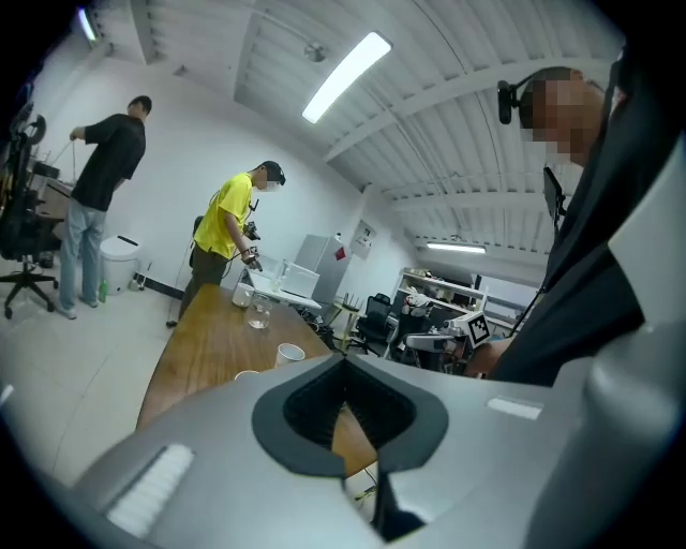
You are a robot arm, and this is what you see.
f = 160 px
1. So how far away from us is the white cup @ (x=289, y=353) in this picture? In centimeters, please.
The depth is 41.6 cm.
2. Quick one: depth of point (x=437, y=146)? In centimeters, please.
It's roughly 146.3 cm from the lens.
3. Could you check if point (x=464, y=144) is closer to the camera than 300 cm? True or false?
True.
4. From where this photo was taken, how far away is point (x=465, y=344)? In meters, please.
0.261 m from the camera.
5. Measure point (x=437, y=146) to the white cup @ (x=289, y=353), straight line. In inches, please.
~94.7 in
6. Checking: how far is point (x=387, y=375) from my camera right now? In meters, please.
Its depth is about 0.073 m.
